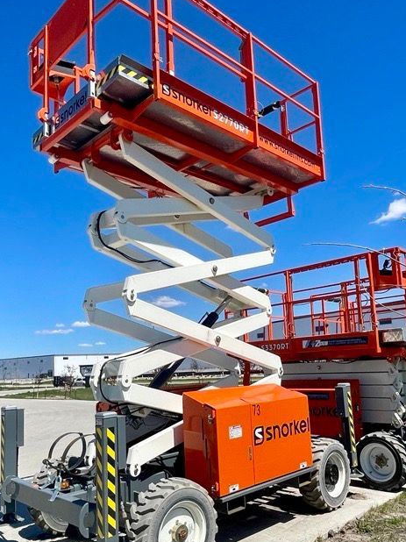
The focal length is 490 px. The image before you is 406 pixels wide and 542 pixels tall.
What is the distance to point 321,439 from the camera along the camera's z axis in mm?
7012

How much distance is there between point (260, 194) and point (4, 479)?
533cm

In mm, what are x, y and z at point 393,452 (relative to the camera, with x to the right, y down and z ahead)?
(3084, 2948, 7613)

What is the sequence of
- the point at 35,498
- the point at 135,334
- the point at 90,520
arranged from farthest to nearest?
1. the point at 135,334
2. the point at 35,498
3. the point at 90,520

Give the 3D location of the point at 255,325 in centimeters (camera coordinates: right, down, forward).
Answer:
(75, 79, 691)

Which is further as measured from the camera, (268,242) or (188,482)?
(268,242)

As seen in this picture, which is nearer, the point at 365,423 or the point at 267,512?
the point at 267,512

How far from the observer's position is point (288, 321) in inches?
395

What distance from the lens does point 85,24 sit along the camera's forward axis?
5.99 meters

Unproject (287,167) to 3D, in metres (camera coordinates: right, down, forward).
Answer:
(1.24, -1.49, 7.30)

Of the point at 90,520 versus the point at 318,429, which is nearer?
the point at 90,520

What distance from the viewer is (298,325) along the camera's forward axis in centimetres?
1218

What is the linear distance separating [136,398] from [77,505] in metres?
1.27

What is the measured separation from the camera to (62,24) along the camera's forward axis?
6.53 metres

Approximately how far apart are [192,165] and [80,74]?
5.81ft

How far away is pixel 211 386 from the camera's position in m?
6.66

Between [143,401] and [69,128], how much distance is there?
10.6ft

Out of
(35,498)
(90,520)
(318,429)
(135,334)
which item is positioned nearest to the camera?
(90,520)

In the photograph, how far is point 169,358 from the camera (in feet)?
19.3

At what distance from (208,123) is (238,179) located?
155 centimetres

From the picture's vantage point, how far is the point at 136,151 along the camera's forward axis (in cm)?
579

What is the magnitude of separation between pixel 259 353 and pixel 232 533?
2410mm

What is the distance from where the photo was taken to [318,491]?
632cm
